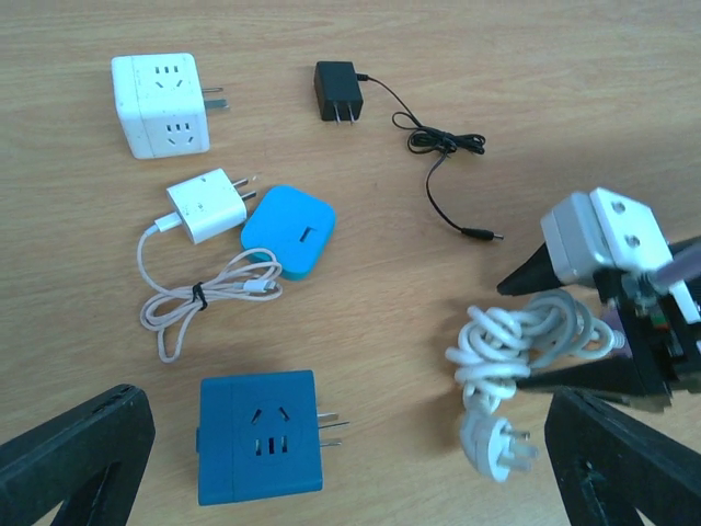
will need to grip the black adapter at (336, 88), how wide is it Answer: ~4.0 centimetres
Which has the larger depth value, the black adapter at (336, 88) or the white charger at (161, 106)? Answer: The black adapter
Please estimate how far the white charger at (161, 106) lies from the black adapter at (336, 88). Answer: ~14.9 centimetres
